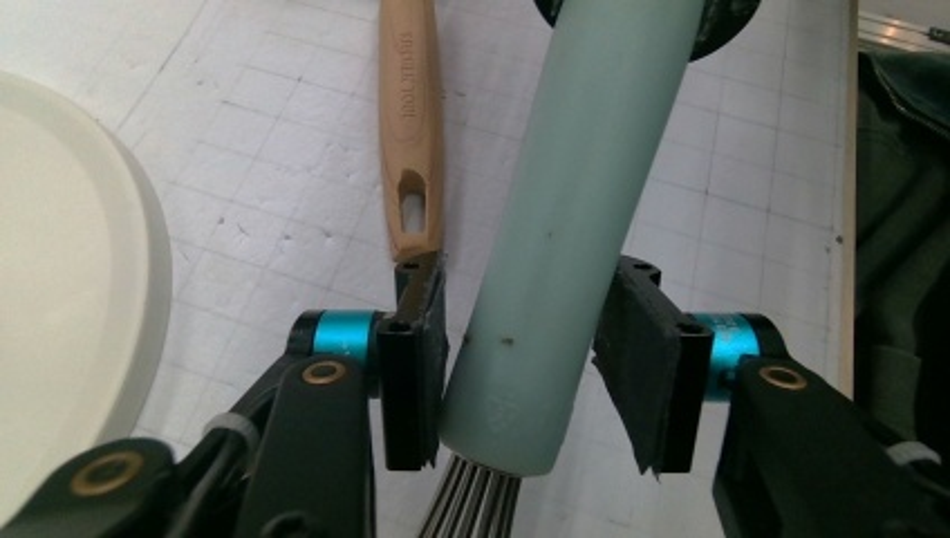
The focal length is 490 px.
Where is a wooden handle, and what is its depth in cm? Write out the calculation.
Pixel: (411, 86)
Endpoints: (382, 131), (440, 129)
Span in pixels = √((440 - 382)² + (131 - 129)²) = 58 px
True span ≈ 2.0 cm
Distance from the camera = focal length × true span / span in pixels = 490 × 2.0 / 58 = 16.9 cm
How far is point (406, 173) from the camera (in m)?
0.163
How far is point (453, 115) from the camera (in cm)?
19.1
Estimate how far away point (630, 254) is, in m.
0.171
